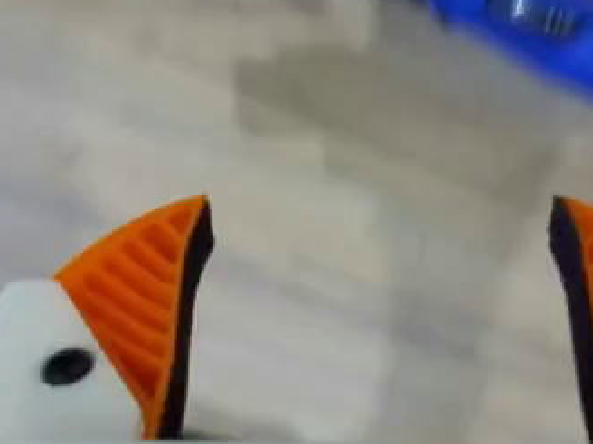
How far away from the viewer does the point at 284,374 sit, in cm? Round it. 44 cm from the camera.
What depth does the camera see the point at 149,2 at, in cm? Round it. 33 cm, roughly.
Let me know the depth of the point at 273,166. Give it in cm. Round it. I'd estimate 37 cm.
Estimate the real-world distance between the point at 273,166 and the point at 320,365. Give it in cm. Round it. It's about 14 cm.
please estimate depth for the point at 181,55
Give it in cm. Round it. Depth: 34 cm.
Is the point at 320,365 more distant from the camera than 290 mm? yes
